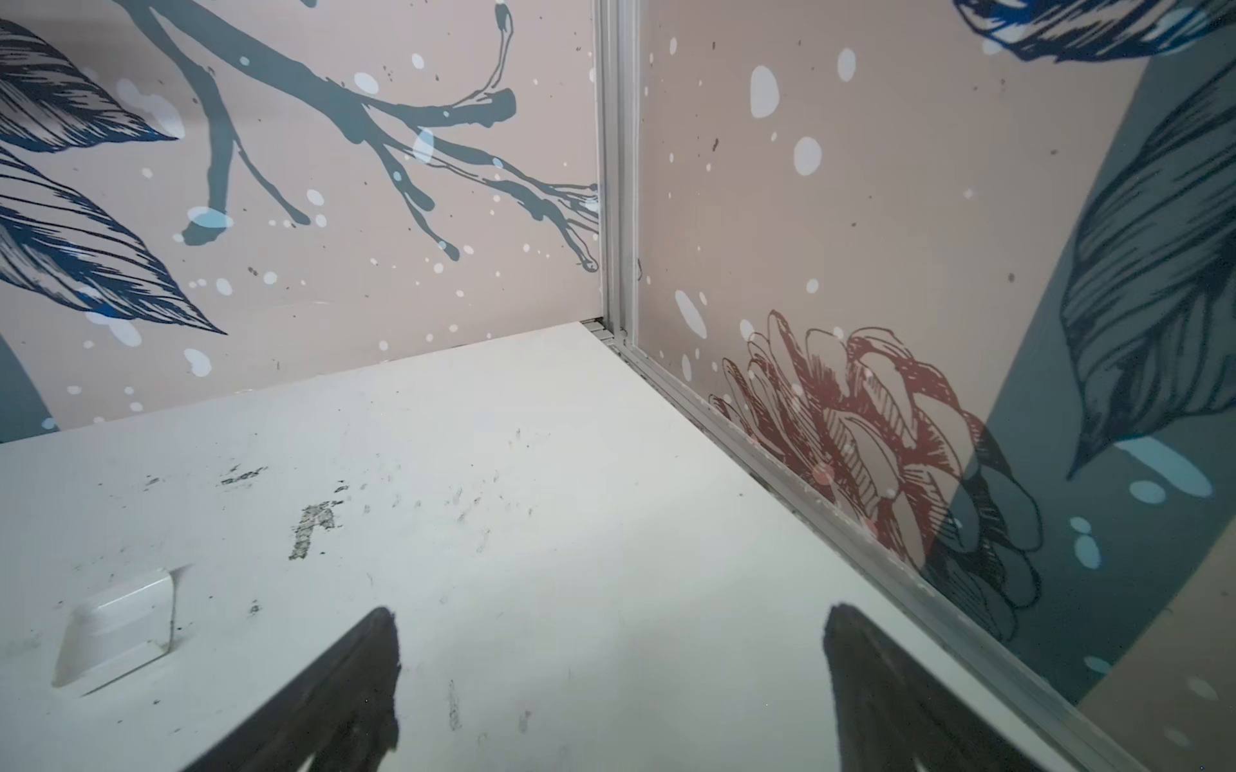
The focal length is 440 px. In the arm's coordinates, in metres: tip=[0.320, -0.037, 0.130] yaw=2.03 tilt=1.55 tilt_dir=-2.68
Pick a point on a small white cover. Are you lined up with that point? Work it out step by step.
Small white cover: pixel (116, 631)
Spot straight below the gripper: below the image
Offset right in the image: about -0.256 m
Offset up in the image: about 0.084 m
Image right, in the arm's axes = (cos(yaw), sin(yaw)) = (cos(2.03), sin(2.03)) = (-0.443, 0.896)
Image up, in the arm's axes = (-sin(yaw), cos(yaw)) = (-0.896, -0.443)
Move = offset right * image right + offset up * image up = -0.256 * (-0.443, 0.896) + 0.084 * (-0.896, -0.443) = (0.038, -0.267) m
New position = tip + move = (0.320, -0.037) + (0.038, -0.267) = (0.358, -0.304) m
Distance to move = sqrt(0.038^2 + (-0.267)^2) = 0.270 m
Lined up (within 0.02 m)? 0.270 >= 0.02, so no
